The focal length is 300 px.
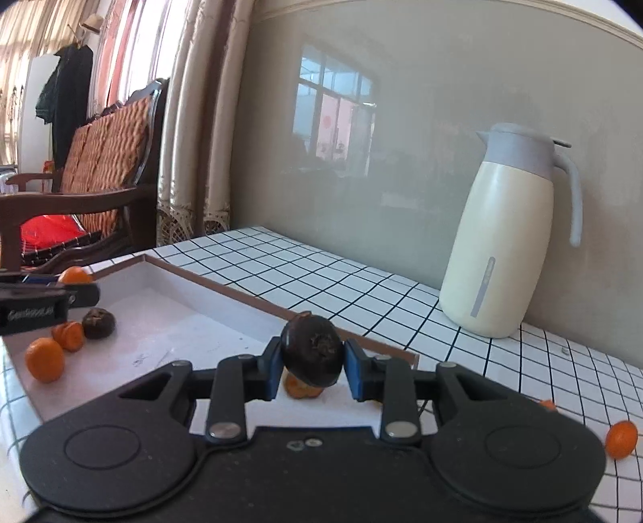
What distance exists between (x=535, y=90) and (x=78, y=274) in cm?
63.0

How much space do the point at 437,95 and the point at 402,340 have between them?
401mm

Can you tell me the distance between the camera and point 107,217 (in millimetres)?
760

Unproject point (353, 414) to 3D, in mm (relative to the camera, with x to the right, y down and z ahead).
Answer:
(30, 112, 221)

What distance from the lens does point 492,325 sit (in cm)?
34.0

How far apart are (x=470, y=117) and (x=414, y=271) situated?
0.948 feet

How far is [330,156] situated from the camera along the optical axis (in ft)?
1.842

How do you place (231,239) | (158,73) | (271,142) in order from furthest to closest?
(158,73), (271,142), (231,239)

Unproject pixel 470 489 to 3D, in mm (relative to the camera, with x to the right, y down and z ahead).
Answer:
(27, 37, 37)

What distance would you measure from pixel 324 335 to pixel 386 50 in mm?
551

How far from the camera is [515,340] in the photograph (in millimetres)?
347

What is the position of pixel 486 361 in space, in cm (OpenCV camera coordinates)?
(20.2, 10.2, 30.3)

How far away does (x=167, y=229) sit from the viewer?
26.82 inches

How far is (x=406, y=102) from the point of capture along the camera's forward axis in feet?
1.462

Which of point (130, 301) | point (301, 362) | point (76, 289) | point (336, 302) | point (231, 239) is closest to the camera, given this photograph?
point (301, 362)

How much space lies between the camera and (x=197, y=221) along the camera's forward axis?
0.696 m

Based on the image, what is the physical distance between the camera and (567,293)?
0.360 meters

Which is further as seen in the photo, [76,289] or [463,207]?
[463,207]

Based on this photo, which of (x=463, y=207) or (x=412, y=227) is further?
(x=412, y=227)

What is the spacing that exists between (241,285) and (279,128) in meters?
0.396

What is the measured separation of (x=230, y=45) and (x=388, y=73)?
1.232ft

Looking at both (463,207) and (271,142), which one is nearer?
(463,207)

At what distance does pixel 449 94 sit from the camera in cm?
40.0
